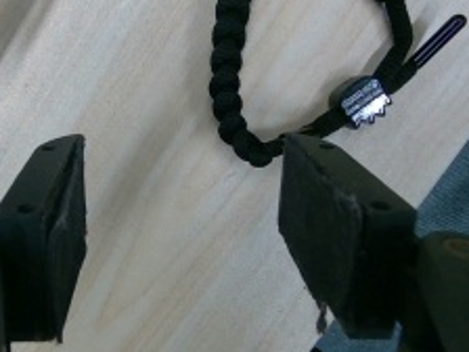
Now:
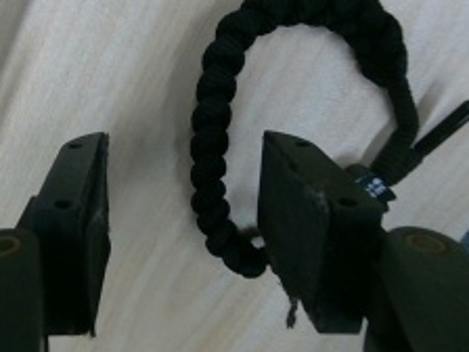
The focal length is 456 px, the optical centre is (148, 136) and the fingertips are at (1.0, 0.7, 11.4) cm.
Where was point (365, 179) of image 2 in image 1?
[366, 92]
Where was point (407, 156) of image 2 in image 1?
[402, 69]
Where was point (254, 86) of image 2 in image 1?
out of view
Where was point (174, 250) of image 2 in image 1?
[187, 147]
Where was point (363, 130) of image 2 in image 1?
[363, 45]
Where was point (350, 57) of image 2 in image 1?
out of view
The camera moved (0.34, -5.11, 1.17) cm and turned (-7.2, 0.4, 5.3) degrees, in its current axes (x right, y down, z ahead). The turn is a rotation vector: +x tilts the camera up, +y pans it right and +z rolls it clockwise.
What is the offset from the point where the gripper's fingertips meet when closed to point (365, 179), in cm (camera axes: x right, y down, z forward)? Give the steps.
Match in image 1: (366, 92)
Lens distortion: small
With the camera's turn undone = (366, 92) rotated by (7.2, -0.4, -5.3) degrees = (359, 13)
Disparity in y = 13 - 179 = -166 px
Pixels from centre = 13 - 136 = -123 px
Depth = (focal length × move down - pixels from centre × move ahead) / disparity = (456 × (-5.11) - (-123) × 1.17) / (-166) = (-2330.16 - (-143.91)) / (-166) = -2186.25 / (-166) = 13.2 cm
Right of the camera = (x - centre x) × depth / focal length = (365 - 148) × 13.2 / 456 = 6.3 cm
Down from the camera = (y - centre y) × depth / focal length = (179 - 136) × 13.2 / 456 = 1.2 cm
From the fingertips = (right, down, depth) - fingertips = (6.3, 1.2, 13.2) - (1.0, 0.7, 11.4) = (5.3, 0.5, 1.8) cm
Between the fingers? no
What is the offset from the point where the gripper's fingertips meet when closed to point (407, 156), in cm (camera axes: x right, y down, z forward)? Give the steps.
Match in image 1: (402, 69)
Lens distortion: small
With the camera's turn undone = (402, 69) rotated by (7.2, -0.4, -5.3) degrees = (395, -14)
Disparity in y = -14 - 156 = -170 px
Pixels from centre = -14 - 136 = -150 px
Depth = (focal length × move down - pixels from centre × move ahead) / disparity = (456 × (-5.11) - (-150) × 1.17) / (-170) = (-2330.16 - (-175.5)) / (-170) = -2154.66 / (-170) = 12.7 cm
Right of the camera = (x - centre x) × depth / focal length = (407 - 148) × 12.7 / 456 = 7.2 cm
Down from the camera = (y - centre y) × depth / focal length = (156 - 136) × 12.7 / 456 = 0.6 cm
From the fingertips = (right, down, depth) - fingertips = (7.2, 0.6, 12.7) - (1.0, 0.7, 11.4) = (6.2, -0.1, 1.3) cm
Between the fingers? no
